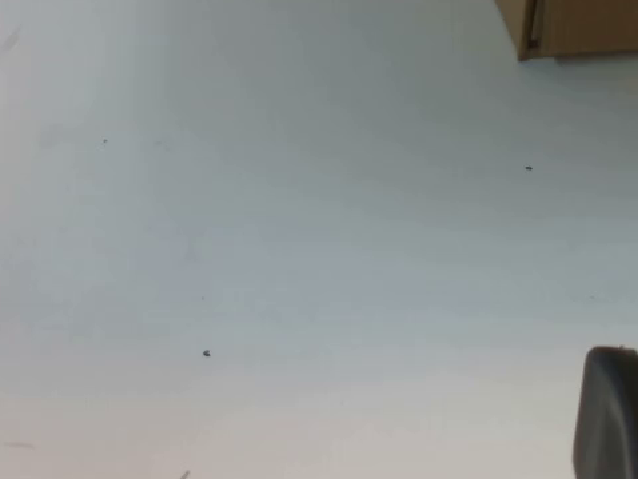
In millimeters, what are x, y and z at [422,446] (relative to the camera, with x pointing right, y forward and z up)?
(35, 277, -70)

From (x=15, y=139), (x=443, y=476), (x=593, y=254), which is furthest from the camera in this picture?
(x=15, y=139)

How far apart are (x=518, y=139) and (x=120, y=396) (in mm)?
215

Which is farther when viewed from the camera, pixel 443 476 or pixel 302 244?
pixel 302 244

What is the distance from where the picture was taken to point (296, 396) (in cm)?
29.4

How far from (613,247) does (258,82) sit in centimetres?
20.5

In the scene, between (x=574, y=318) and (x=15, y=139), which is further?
(x=15, y=139)

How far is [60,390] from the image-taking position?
11.97 inches

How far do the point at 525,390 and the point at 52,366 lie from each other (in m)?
0.176

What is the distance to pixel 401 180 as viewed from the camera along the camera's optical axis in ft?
1.208

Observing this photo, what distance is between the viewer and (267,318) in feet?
1.050

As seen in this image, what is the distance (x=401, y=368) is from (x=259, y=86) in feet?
0.648

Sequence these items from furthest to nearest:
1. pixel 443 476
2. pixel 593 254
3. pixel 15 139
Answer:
pixel 15 139
pixel 593 254
pixel 443 476

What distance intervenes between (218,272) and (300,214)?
0.152ft

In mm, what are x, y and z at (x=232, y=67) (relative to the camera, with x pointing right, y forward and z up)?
(-48, 451, 95)

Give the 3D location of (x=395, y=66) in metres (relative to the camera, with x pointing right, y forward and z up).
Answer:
(0.042, 0.441, 0.095)

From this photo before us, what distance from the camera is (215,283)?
0.334m

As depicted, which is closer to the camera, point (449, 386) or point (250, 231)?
point (449, 386)

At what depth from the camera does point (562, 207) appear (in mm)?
349

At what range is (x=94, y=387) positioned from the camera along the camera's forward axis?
0.997 ft

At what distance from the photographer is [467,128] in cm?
39.5

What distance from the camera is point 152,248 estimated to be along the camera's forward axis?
0.352 metres

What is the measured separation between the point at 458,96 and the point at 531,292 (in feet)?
0.445
